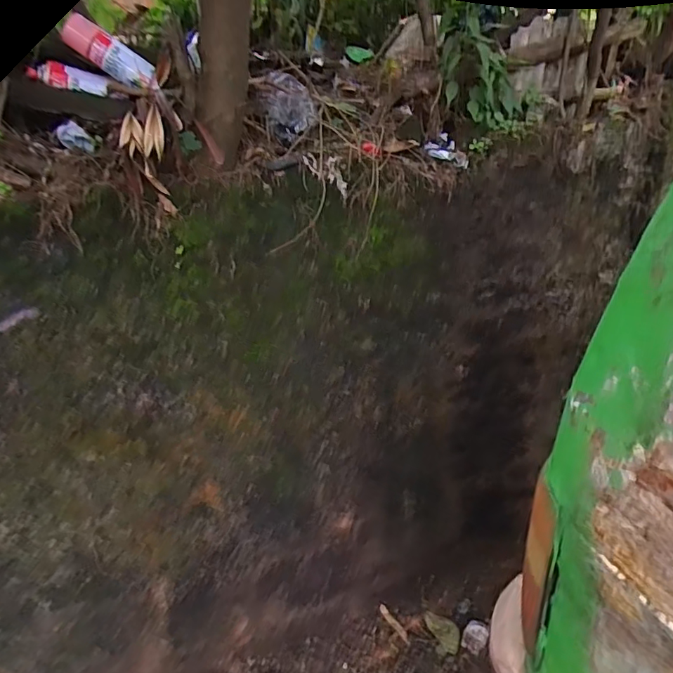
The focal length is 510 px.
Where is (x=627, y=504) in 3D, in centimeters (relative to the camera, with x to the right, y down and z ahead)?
(22.8, 13.1, 40.2)

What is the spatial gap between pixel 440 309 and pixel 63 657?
48.76 inches

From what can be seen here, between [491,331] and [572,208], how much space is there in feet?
1.348

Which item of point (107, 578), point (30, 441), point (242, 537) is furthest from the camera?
point (242, 537)

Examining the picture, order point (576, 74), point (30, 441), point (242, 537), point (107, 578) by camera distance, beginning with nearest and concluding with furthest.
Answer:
point (30, 441), point (107, 578), point (242, 537), point (576, 74)

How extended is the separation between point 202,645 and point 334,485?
0.533 metres

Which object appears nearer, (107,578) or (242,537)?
(107,578)

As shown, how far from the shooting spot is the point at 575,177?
55.57 inches

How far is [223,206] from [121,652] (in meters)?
1.110

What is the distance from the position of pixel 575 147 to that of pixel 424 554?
1.263 m

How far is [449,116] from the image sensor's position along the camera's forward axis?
131.6 cm

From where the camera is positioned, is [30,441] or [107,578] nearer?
[30,441]

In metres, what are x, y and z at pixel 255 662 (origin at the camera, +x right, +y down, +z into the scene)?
(-0.222, 0.893, 1.406)

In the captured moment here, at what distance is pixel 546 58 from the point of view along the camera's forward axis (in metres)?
1.395

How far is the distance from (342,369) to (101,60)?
84.1 centimetres

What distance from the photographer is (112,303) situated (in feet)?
3.338

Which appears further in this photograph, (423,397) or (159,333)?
(423,397)

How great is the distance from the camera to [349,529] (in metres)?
1.463

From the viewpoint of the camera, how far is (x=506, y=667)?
0.664m

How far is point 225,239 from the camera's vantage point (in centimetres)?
107.9

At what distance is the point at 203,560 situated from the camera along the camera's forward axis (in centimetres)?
127.9

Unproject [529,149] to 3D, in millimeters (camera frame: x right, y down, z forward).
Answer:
(499, -482, 1328)

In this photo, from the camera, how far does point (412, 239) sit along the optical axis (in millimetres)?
1265
